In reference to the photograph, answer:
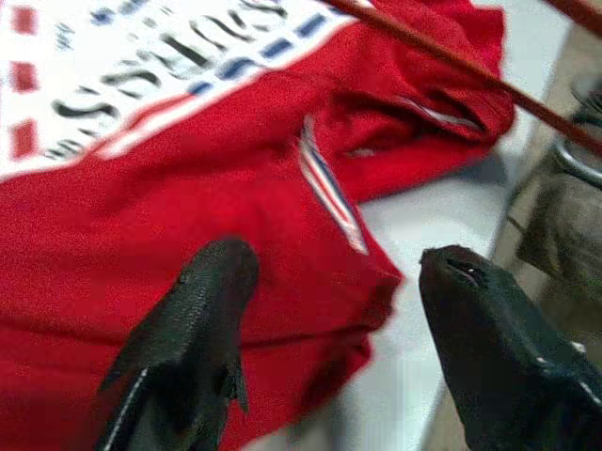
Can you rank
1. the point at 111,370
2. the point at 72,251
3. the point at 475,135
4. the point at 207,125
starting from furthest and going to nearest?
the point at 475,135 > the point at 207,125 > the point at 72,251 > the point at 111,370

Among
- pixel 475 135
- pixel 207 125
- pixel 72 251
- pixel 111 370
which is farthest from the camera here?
pixel 475 135

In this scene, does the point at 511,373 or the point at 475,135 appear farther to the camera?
the point at 475,135

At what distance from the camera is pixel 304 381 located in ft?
0.404

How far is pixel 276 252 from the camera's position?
0.413 feet

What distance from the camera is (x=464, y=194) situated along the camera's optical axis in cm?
19.0

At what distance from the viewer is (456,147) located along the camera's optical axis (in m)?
0.191

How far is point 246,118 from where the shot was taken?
15.6cm

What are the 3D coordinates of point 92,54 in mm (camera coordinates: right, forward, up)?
(-106, 193, 87)

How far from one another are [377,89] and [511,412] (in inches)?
6.69

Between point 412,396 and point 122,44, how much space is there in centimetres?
21.2

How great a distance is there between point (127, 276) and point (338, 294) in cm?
6.5

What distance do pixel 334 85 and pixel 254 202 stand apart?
0.282 ft

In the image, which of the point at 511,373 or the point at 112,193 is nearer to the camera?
the point at 511,373

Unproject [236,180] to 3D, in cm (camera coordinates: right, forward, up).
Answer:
(-2.4, 14.2, 1.7)

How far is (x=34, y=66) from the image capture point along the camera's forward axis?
0.612ft

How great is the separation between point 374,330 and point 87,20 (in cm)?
22.0

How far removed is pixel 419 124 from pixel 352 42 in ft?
0.200

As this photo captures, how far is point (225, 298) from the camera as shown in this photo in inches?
3.00

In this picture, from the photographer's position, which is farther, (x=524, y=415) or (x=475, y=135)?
(x=475, y=135)

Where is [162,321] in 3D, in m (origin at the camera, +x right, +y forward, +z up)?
(-0.023, 0.064, -0.016)

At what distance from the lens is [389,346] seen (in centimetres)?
13.9

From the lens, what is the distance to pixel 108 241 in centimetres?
11.1
